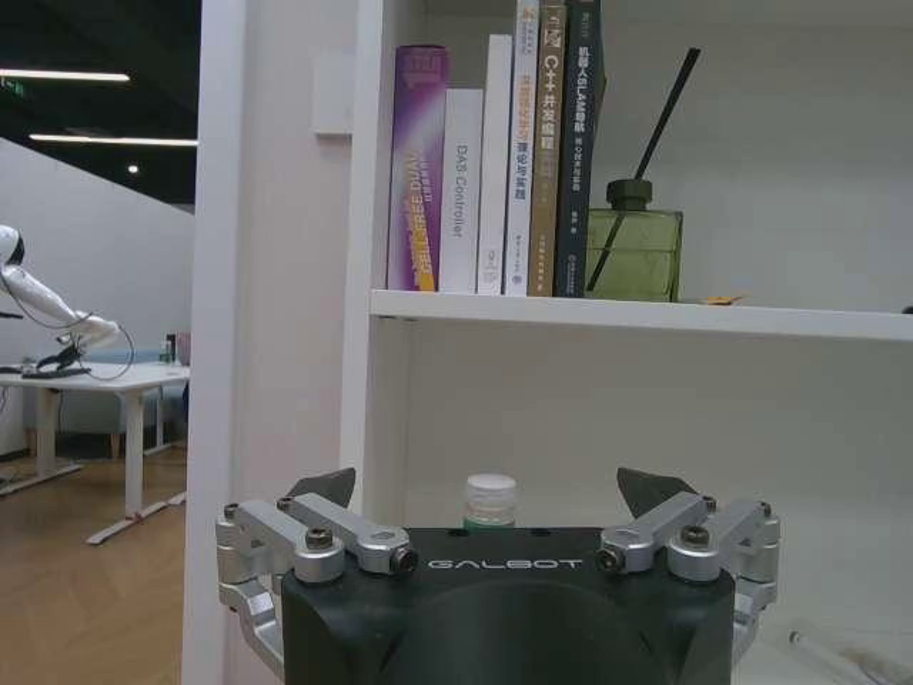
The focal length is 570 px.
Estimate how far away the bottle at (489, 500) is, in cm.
44.5
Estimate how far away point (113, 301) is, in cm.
408.8
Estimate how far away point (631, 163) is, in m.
0.62
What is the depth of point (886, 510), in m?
0.62
